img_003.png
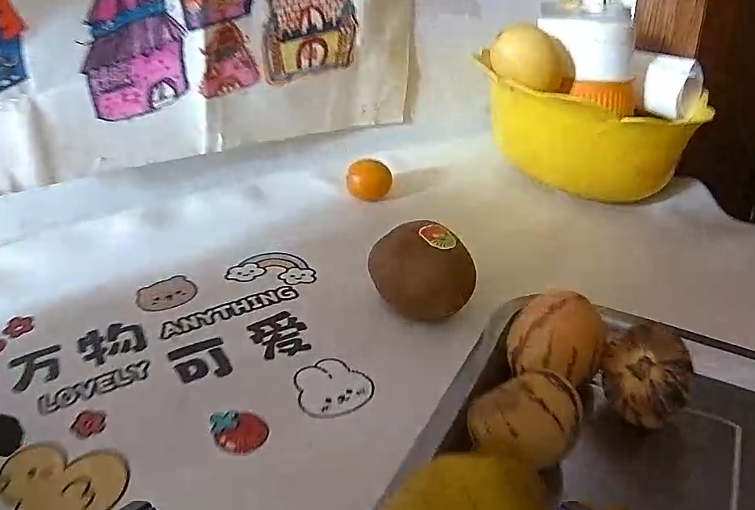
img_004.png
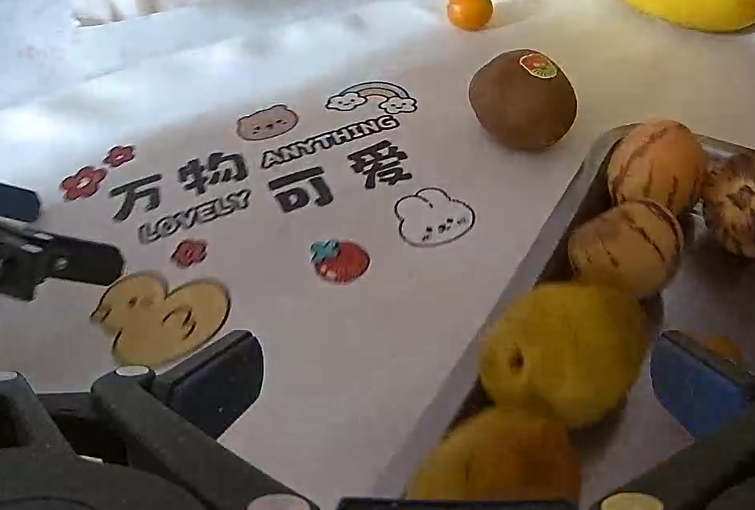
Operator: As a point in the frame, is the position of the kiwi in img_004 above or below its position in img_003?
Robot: Above.
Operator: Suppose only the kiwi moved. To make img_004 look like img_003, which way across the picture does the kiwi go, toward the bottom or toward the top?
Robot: Toward the bottom.
